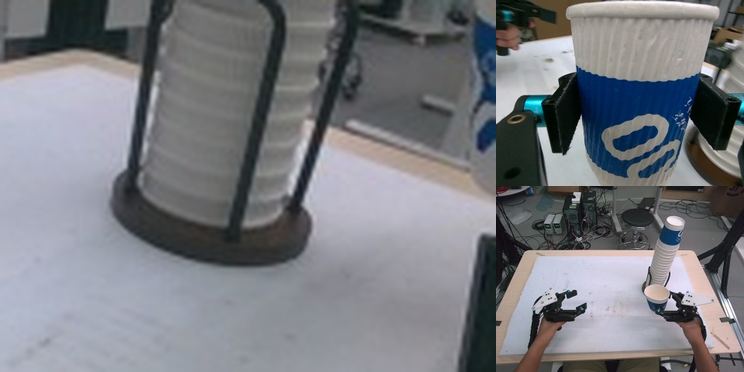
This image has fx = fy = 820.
Could you check if point (223, 92) is closer to the camera than 28cm? (Y/N)
N
Work out how far point (62, 227) is from the camera's viewpoint.
39.9cm
At what distance from the camera does point (148, 197) appear?
42.2cm
